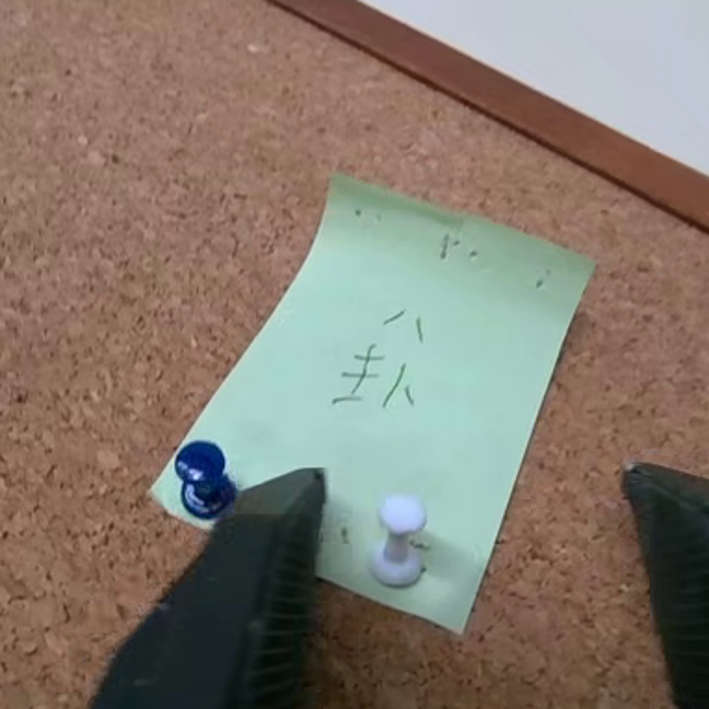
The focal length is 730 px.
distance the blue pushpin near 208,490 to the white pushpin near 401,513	1in
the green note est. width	2in
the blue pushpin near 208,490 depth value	4in
